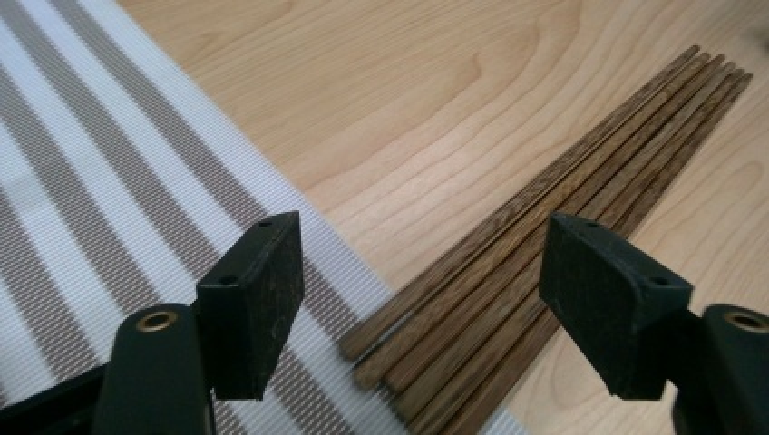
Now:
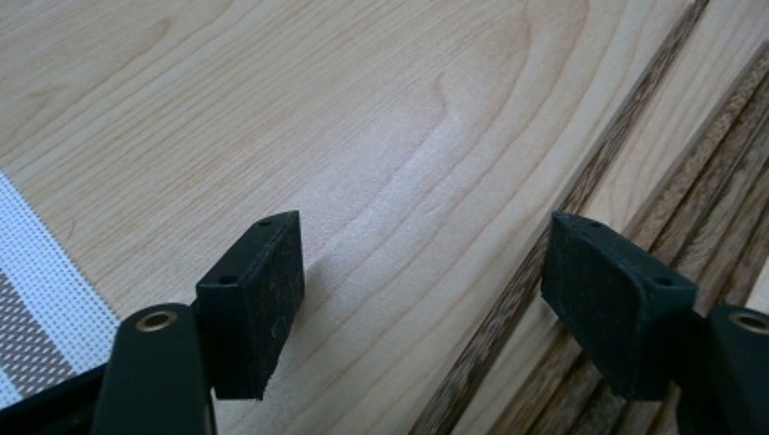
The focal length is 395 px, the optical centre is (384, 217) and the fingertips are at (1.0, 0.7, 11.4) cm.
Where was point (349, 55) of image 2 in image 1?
[416, 35]
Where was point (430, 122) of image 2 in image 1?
[470, 77]
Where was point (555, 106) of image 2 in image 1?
[553, 78]
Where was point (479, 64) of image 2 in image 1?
[503, 50]
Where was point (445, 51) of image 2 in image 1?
[480, 40]
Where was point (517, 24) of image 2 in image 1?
[530, 30]
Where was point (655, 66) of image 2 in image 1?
[621, 65]
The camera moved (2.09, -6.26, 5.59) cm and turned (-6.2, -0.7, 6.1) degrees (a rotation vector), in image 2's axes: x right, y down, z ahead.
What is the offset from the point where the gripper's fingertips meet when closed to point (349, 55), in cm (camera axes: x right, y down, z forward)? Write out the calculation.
Same point in image 1: (416, 35)
Lens distortion: small
Without the rotation = (416, 35) rotated by (6.2, 0.7, -6.1) degrees = (400, -23)
Disparity in y = -23 - 55 = -78 px
Pixels from centre = -23 - 217 = -240 px
Depth = (focal length * move down - pixels from centre * move ahead) / disparity = (395 * (-6.26) - (-240) * 5.59) / (-78) = (-2472.7 - (-1341.6)) / (-78) = -1131.1 / (-78) = 14.5 cm
Right of the camera = (x - centre x) * depth / focal length = (349 - 384) * 14.5 / 395 = -1.3 cm
Down from the camera = (y - centre y) * depth / focal length = (55 - 217) * 14.5 / 395 = -5.9 cm
From the fingertips = (right, down, depth) - fingertips = (-1.3, -5.9, 14.5) - (1.0, 0.7, 11.4) = (-2.3, -6.6, 3.1) cm
Would closing now pinch that exact spot? no
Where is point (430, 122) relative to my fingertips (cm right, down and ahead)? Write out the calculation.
Same point in image 1: (470, 77)
Lens distortion: small
Without the rotation = (470, 77) rotated by (6.2, 0.7, -6.1) degrees = (461, 17)
Disparity in y = 17 - 122 = -105 px
Pixels from centre = 17 - 217 = -200 px
Depth = (focal length * move down - pixels from centre * move ahead) / disparity = (395 * (-6.26) - (-200) * 5.59) / (-105) = (-2472.7 - (-1118)) / (-105) = -1354.7 / (-105) = 12.9 cm
Right of the camera = (x - centre x) * depth / focal length = (430 - 384) * 12.9 / 395 = 1.5 cm
Down from the camera = (y - centre y) * depth / focal length = (122 - 217) * 12.9 / 395 = -3.1 cm
From the fingertips = (right, down, depth) - fingertips = (1.5, -3.1, 12.9) - (1.0, 0.7, 11.4) = (0.5, -3.8, 1.5) cm
Would closing now pinch that exact spot? no
